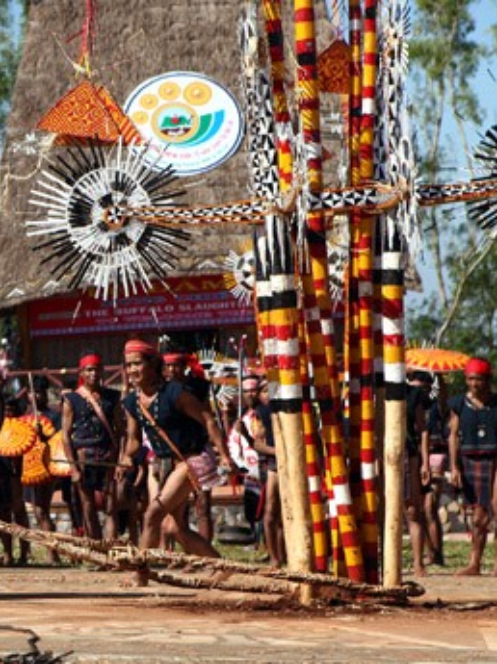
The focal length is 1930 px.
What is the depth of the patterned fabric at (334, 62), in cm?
1257.0
